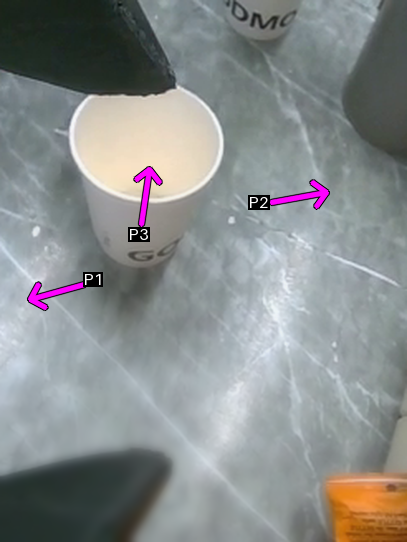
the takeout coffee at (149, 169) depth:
41.7 cm
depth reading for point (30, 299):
44.6 cm
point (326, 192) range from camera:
52.0 cm
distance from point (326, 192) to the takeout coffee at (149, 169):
16.7 cm
